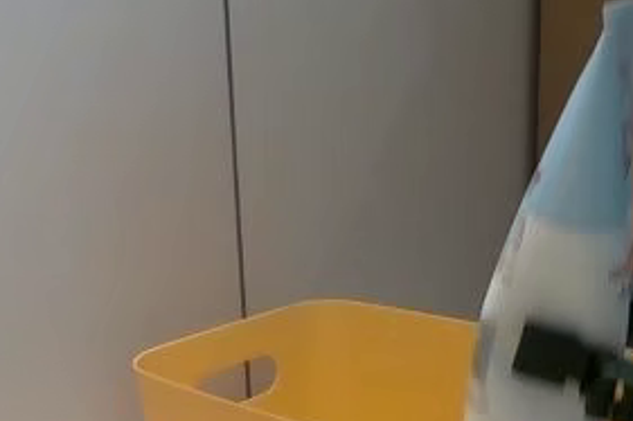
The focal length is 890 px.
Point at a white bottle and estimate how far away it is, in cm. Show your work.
Pixel: (564, 271)
Endpoints: (508, 241), (632, 263)
Span in pixels = √((632 - 508)² + (263 - 241)²) = 126 px
Real span ≈ 3.9 cm
Depth = focal length × real span / span in pixels = 890 × 3.9 / 126 = 27.5 cm
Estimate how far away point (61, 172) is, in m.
0.513
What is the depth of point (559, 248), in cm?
27.2
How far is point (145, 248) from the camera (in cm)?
57.5
